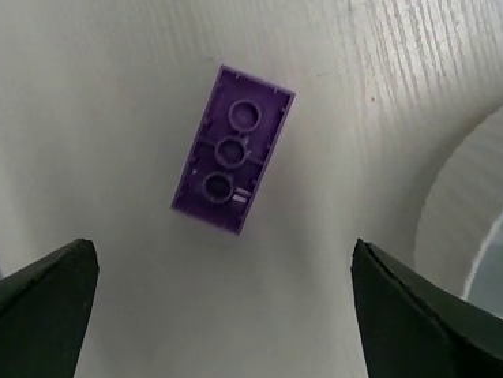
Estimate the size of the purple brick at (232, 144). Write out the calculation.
Physical size ≈ 6.2 cm
Edge pixels: (203, 220), (258, 79)
Apparent size = √((258 - 203)² + (220 - 79)²) = 151 px
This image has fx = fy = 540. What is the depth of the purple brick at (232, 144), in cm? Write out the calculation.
Depth = focal length × physical size / apparent size = 540 × 6.2 / 151 = 22.2 cm
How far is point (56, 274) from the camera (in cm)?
12.0
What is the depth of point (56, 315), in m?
0.121
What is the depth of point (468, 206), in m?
0.162
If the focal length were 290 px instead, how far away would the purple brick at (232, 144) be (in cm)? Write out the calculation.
Depth = focal length × physical size / apparent size = 290 × 6.2 / 151 = 11.9 cm
